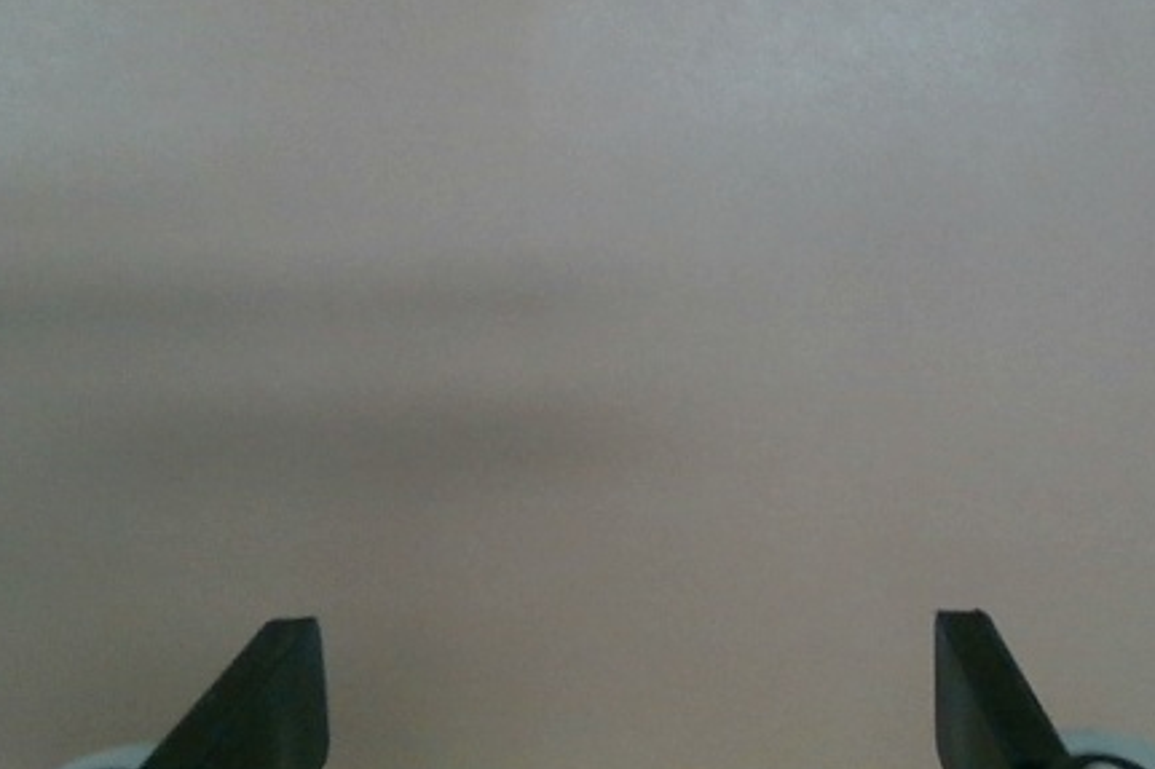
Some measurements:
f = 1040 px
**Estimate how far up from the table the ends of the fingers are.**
19.3 in

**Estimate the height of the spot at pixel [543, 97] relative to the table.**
0.0 in

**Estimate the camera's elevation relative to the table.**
25.5 in

